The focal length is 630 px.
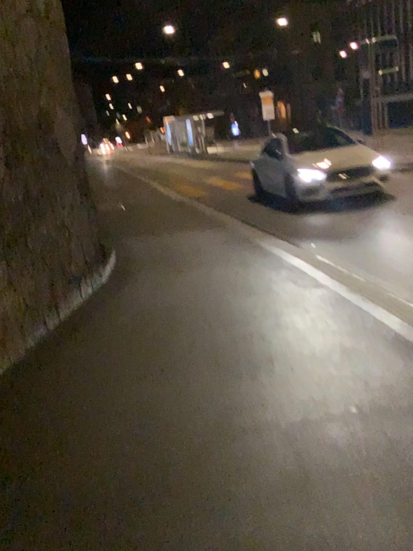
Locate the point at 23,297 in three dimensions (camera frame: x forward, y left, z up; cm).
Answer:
(486, 143, -17)

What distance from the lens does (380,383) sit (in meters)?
3.71

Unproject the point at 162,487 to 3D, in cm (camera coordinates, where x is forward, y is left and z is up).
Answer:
(281, 20, -94)

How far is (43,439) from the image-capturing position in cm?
336

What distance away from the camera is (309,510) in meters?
2.55

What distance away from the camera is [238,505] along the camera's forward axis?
2.63 m

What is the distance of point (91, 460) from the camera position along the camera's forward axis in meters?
3.09

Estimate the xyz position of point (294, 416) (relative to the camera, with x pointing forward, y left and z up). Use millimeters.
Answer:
(3388, -474, -754)

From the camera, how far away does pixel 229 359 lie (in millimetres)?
4286

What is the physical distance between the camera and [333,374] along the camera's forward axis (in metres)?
3.89

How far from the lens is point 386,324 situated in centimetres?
468

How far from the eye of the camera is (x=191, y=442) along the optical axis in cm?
318
